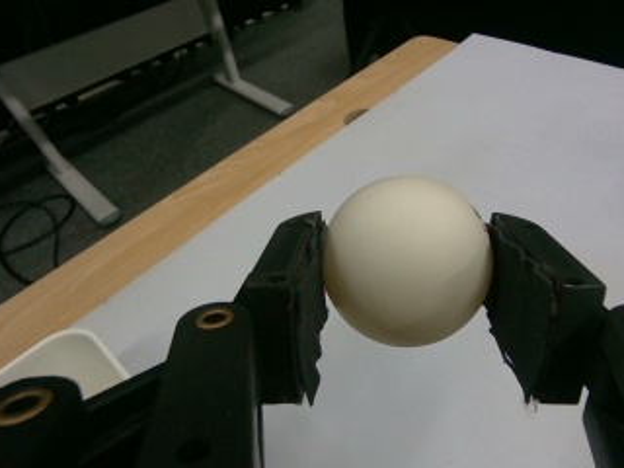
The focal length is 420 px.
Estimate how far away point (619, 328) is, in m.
0.07
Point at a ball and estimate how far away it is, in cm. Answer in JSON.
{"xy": [408, 252], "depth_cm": 9.0}
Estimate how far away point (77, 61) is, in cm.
141.5
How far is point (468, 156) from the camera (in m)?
0.44
